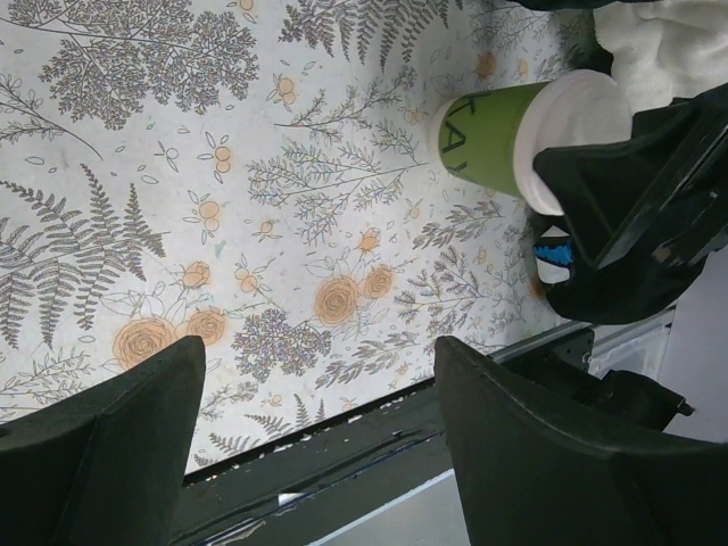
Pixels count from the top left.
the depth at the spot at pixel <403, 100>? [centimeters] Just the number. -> 37.2
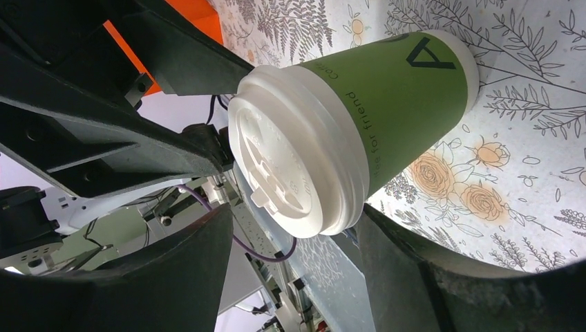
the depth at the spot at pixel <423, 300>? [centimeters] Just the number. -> 7.0
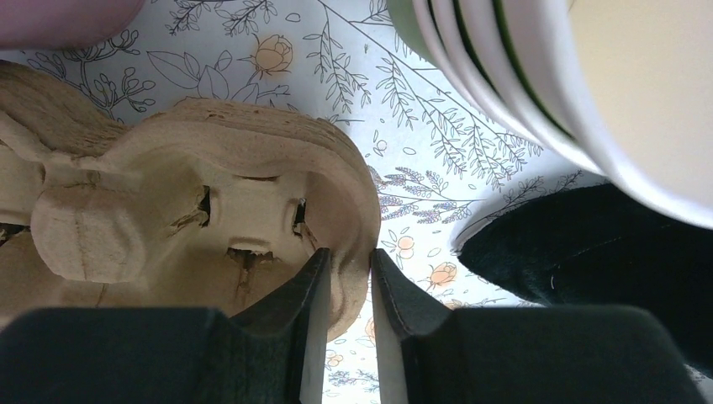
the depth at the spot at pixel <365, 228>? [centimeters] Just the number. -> 14.1
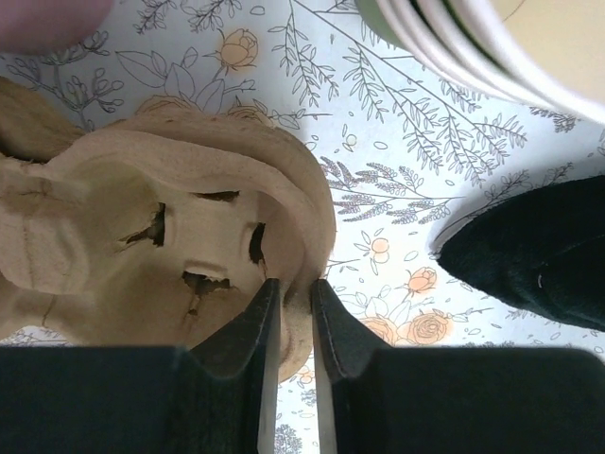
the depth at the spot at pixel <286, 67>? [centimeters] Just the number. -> 20.5
